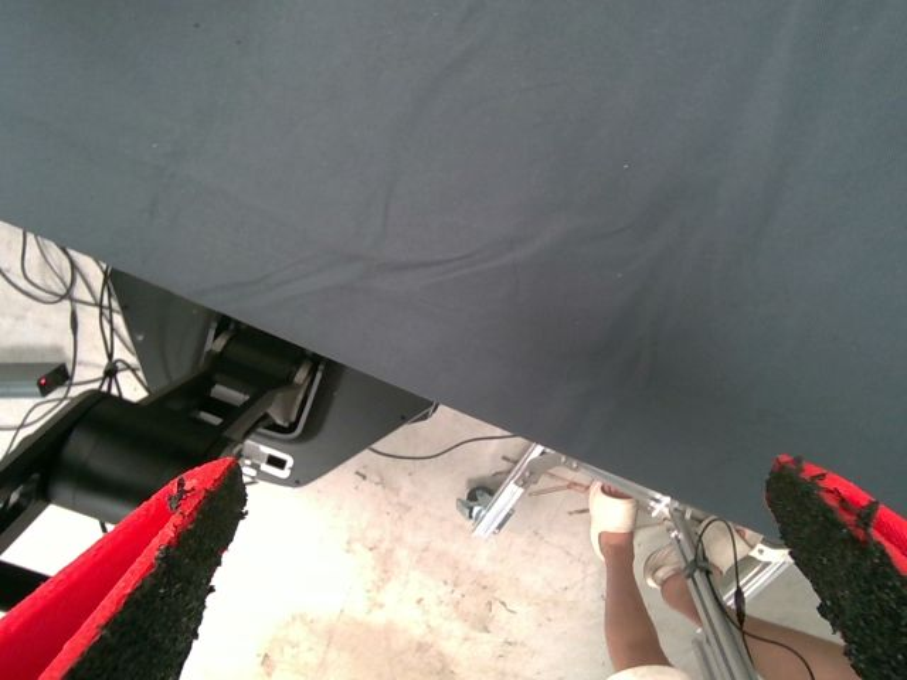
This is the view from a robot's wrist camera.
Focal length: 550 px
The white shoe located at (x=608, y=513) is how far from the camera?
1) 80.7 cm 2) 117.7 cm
2) 117.7 cm
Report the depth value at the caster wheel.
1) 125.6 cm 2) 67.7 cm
1) 125.6 cm
